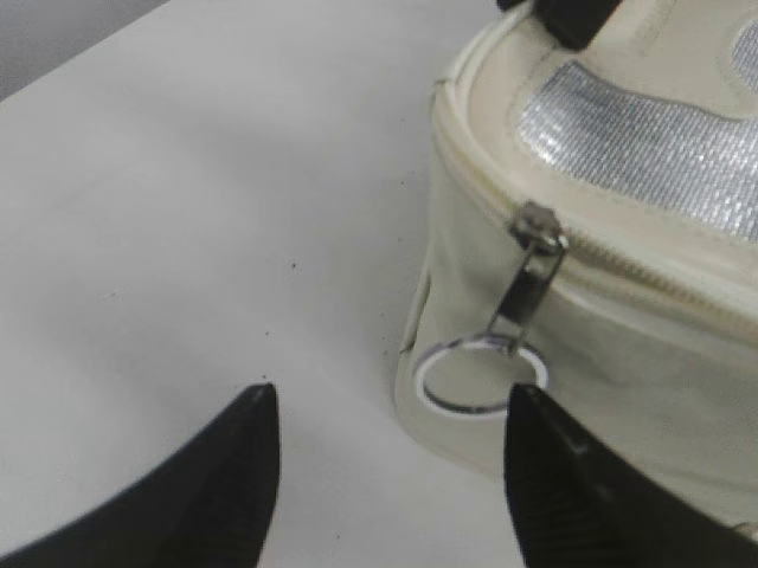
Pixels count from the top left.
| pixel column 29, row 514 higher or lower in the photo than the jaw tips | lower |
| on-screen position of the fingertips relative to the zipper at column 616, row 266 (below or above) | below |
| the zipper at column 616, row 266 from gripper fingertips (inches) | 2.2 |
